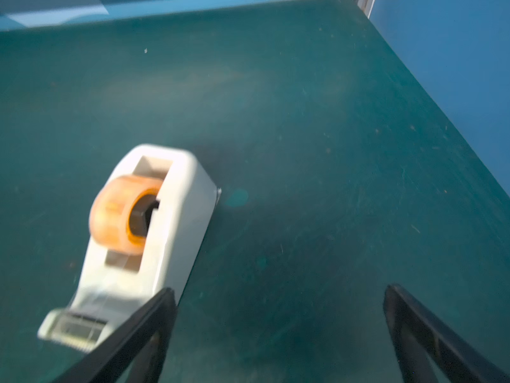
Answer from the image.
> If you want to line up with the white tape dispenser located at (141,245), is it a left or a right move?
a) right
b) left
b)
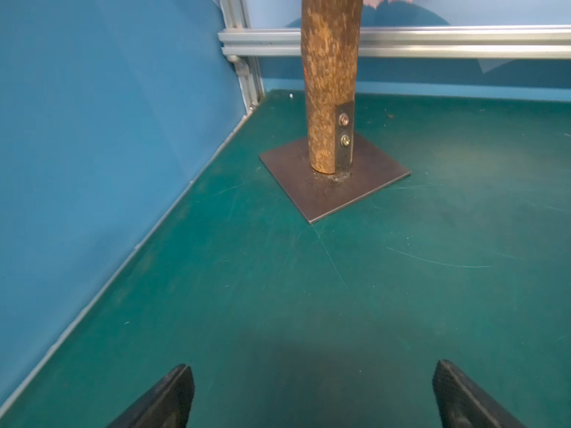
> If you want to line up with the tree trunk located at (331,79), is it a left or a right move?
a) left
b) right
b)
